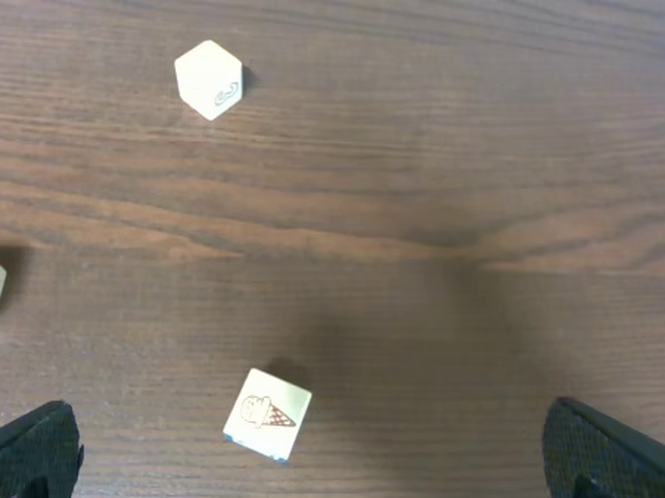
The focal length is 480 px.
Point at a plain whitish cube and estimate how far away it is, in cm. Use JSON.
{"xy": [208, 68], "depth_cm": 28.9}
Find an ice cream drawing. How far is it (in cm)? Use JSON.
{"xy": [260, 413], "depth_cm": 20.7}
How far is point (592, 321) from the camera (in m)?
0.276
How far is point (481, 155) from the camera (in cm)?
32.1
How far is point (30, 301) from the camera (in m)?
0.249
